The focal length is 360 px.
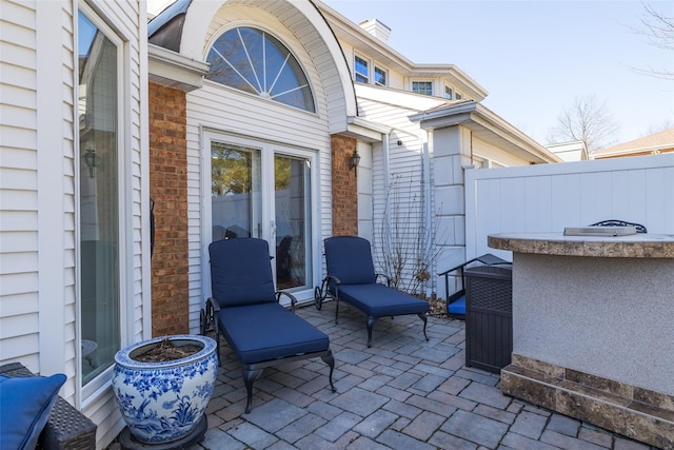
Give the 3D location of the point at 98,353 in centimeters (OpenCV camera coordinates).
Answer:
(-150, 81, 229)

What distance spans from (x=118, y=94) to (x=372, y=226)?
497cm

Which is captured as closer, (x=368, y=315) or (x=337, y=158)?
(x=368, y=315)

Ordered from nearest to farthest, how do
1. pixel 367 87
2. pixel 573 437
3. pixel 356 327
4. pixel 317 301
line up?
1. pixel 573 437
2. pixel 356 327
3. pixel 317 301
4. pixel 367 87

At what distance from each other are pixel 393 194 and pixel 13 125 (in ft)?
18.6

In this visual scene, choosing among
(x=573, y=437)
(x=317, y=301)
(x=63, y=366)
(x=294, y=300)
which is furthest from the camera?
(x=317, y=301)

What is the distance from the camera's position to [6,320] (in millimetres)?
1604

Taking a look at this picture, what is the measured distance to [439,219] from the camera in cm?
566

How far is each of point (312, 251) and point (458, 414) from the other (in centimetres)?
352

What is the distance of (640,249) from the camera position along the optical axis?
6.74 feet

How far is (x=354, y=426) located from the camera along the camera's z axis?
8.04ft

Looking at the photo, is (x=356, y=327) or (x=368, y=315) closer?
(x=368, y=315)

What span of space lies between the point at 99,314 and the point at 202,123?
2.64 m

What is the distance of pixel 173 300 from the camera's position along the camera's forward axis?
12.8ft

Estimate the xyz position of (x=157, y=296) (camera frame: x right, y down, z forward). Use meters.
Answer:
(-1.86, 0.74, 3.77)

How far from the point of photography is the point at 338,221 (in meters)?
6.07

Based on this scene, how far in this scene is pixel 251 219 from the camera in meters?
4.89

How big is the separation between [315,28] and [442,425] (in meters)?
5.23

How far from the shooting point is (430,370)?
10.9 ft

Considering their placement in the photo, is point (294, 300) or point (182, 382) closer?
point (182, 382)

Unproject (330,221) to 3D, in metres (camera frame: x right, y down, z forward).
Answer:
(-0.11, -0.05, 5.95)

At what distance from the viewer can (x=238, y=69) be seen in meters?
4.79

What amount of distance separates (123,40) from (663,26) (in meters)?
8.18
